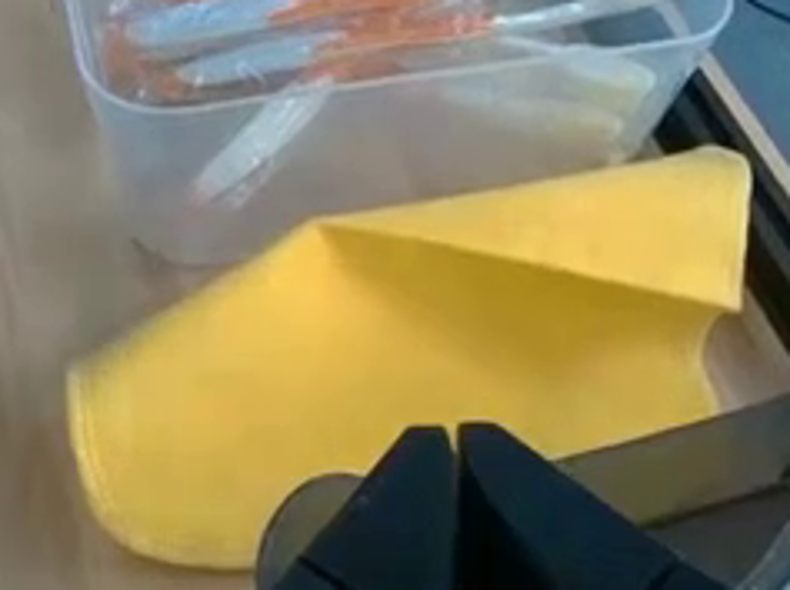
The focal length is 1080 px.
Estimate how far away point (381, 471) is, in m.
0.09
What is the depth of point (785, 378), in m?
0.35
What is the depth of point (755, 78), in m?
1.74
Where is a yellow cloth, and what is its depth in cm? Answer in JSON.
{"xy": [518, 305], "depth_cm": 32.7}
